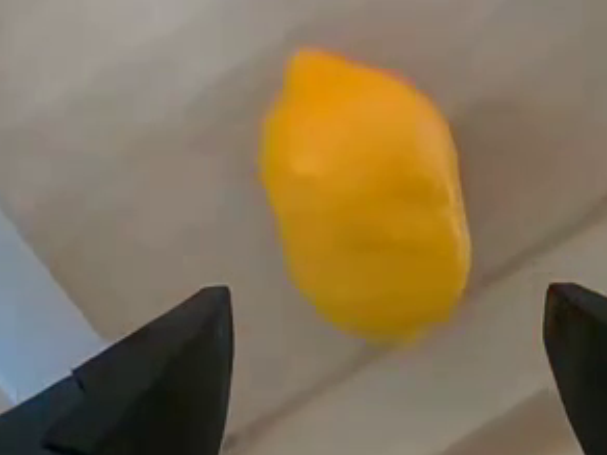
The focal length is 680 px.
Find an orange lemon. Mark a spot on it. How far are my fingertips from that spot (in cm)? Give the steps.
Where the fingertips would meet: at (384, 321), depth ~ 11.0 cm
Orange lemon: at (366, 198), depth ~ 15.1 cm
Ahead = object depth - fingertip depth = 15.1 - 11.0 = 4.1 cm
Right of the fingertips ~ 0.0 cm
Down from the fingertips ~ -2.0 cm
Total distance = sqrt(ahead**2 + right**2 + down**2) = sqrt(4.1**2 + 0.0**2 + (-2.0)**2) = 4.6 cm
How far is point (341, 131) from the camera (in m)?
0.15
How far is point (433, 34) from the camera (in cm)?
18.9
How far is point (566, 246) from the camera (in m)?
0.21
